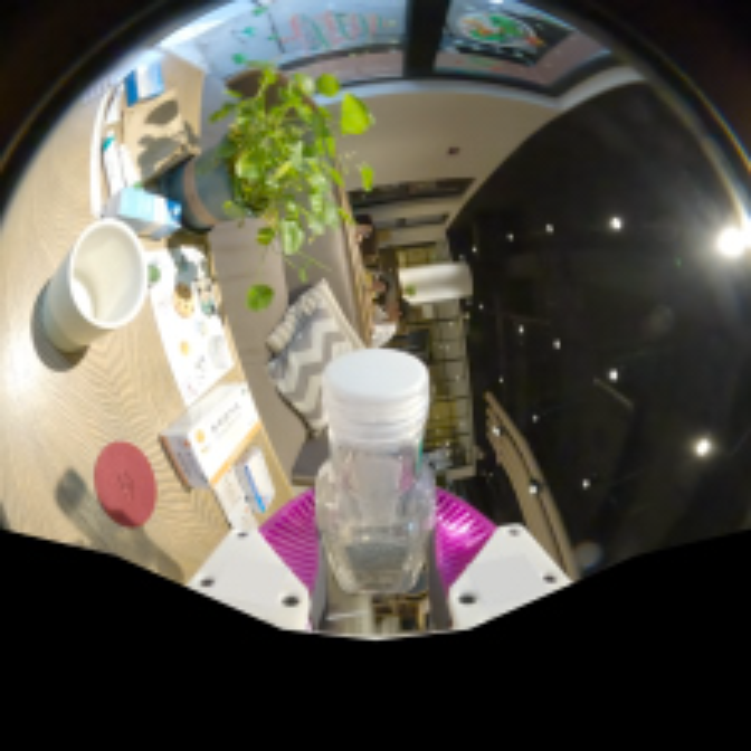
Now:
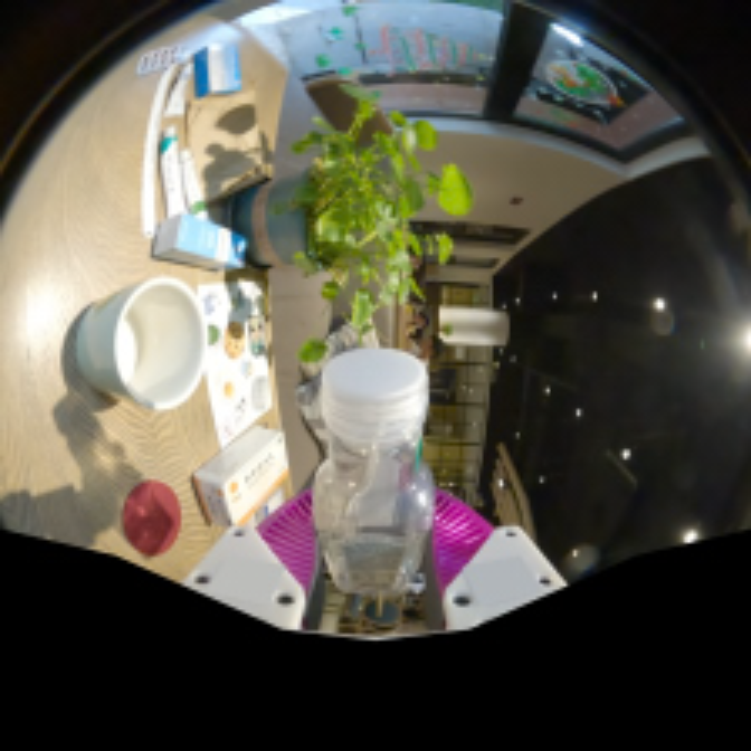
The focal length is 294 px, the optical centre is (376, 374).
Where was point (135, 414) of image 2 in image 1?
[96, 372]
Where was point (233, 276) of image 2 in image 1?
[174, 243]
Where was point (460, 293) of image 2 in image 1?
[417, 253]
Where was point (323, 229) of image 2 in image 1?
[242, 171]
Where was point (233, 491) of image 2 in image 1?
[200, 440]
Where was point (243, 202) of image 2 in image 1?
[174, 177]
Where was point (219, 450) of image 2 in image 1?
[185, 410]
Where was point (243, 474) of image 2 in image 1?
[208, 423]
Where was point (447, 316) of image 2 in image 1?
[408, 278]
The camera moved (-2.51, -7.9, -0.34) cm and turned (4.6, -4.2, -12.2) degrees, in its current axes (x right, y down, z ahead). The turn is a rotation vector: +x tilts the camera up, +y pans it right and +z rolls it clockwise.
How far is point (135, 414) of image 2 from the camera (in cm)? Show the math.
In image 1: (96, 372)
Lens distortion: too large to triangulate
Estimated depth ≈ 20.1 cm
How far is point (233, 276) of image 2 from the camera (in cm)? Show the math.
In image 1: (174, 243)
Lens distortion: too large to triangulate
Estimated depth ≈ 34.3 cm
